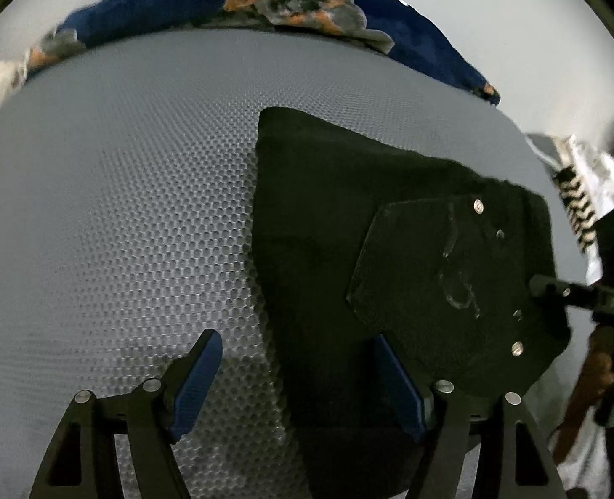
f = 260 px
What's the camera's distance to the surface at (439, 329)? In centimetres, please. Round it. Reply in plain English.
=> The surface at (439, 329) is at a depth of 14 centimetres.
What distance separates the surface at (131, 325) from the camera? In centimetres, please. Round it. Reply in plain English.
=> The distance between the lens and the surface at (131, 325) is 13 centimetres.
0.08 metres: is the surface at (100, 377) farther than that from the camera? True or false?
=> true
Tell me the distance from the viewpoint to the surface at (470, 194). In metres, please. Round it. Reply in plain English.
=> Relative to the camera, the surface at (470, 194) sits at a depth of 0.18 metres.
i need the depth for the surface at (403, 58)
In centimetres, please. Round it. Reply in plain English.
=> The z-distance from the camera to the surface at (403, 58) is 36 centimetres.
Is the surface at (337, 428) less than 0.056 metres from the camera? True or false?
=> false
